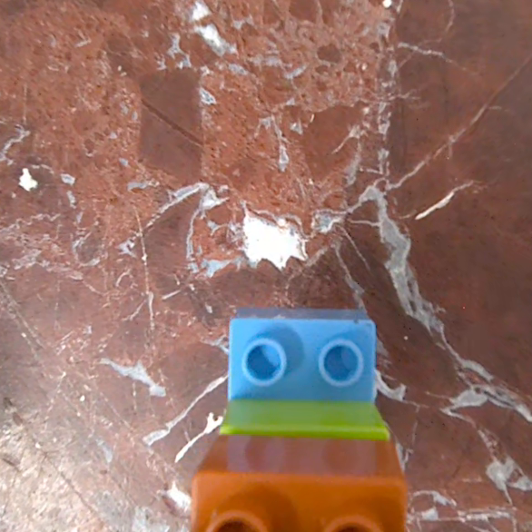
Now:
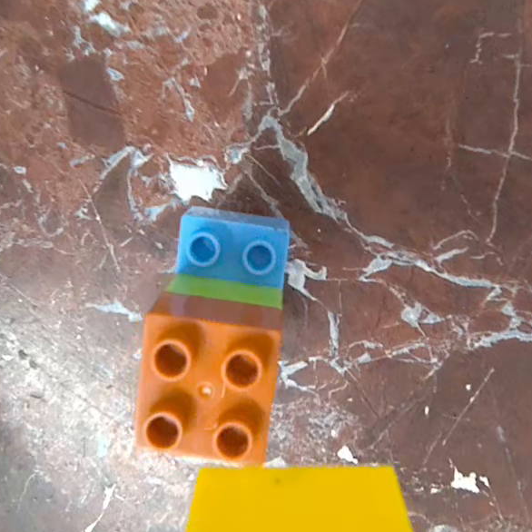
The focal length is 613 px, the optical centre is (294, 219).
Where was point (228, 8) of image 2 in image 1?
[353, 54]
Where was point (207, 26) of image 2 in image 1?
[325, 69]
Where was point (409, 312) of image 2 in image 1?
[498, 469]
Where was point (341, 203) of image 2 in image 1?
[439, 311]
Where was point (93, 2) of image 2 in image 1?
[203, 12]
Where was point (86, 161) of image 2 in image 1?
[148, 187]
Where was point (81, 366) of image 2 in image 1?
[75, 436]
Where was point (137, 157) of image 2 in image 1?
[209, 197]
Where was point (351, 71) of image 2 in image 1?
[481, 158]
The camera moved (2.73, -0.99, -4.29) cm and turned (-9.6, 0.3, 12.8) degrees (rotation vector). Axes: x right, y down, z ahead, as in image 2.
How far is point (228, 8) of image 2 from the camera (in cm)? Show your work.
In image 1: (353, 54)
Lens distortion: small, but non-square pixels can throw off triangulation
Estimated depth ≈ 22.3 cm
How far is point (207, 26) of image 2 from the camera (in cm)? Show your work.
In image 1: (325, 69)
Lens distortion: small, but non-square pixels can throw off triangulation
Estimated depth ≈ 22.4 cm
